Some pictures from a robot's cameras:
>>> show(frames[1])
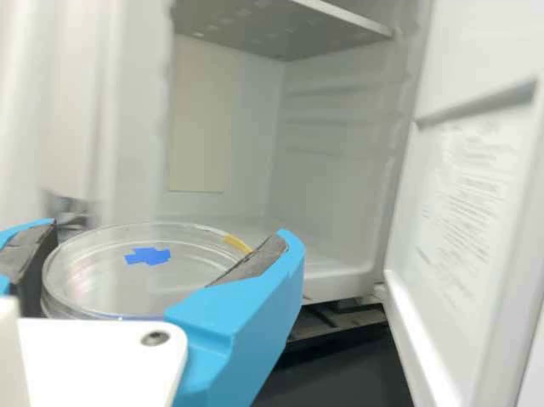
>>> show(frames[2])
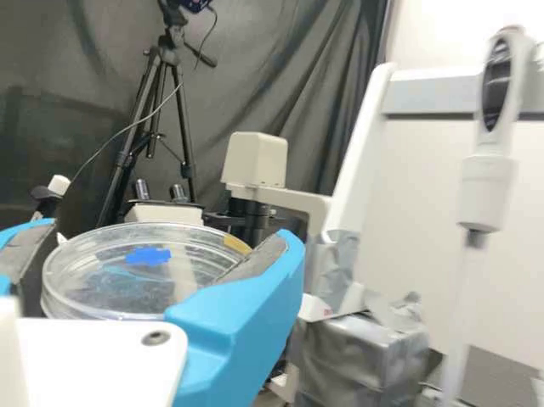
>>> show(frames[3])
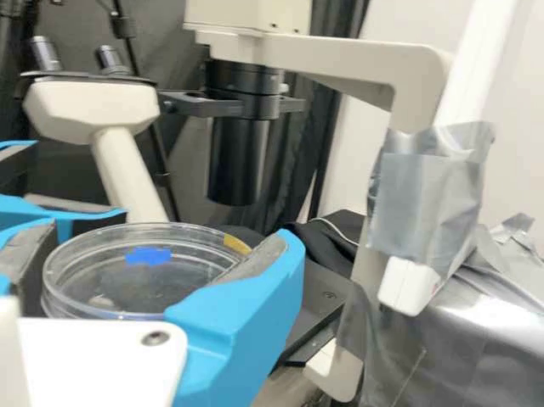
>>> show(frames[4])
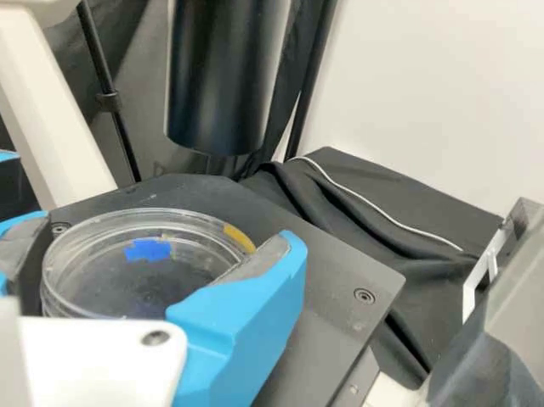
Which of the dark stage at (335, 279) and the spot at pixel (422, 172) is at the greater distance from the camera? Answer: spot at pixel (422, 172)
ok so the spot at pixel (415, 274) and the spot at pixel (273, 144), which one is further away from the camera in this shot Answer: spot at pixel (273, 144)
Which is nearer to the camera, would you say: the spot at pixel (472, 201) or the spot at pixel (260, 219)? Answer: spot at pixel (260, 219)
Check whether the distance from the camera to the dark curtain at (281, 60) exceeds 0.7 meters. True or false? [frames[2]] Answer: True.
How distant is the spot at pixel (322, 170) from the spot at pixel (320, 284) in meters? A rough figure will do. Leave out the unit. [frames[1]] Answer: 0.19
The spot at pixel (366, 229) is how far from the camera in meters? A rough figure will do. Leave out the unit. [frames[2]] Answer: 1.22
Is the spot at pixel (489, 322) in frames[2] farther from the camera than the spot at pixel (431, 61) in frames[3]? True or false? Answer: True.
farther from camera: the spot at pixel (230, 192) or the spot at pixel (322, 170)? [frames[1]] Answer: spot at pixel (230, 192)
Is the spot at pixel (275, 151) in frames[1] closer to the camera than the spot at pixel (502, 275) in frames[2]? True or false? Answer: True.
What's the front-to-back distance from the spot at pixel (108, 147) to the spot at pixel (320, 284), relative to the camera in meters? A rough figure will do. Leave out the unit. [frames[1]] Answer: 0.14
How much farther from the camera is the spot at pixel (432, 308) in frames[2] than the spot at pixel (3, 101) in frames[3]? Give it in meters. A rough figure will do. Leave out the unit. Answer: 0.44
